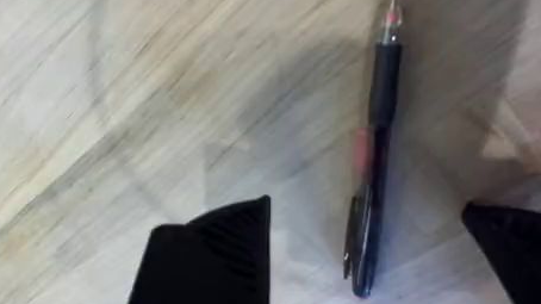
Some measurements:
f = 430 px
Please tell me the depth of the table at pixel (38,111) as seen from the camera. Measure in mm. 227mm.
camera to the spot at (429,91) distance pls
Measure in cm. 19.1cm.
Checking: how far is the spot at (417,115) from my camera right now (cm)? 19.5cm.
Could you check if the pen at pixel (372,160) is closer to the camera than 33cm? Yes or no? Yes.
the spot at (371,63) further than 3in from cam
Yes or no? Yes.
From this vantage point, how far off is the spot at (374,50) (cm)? 18.7cm.
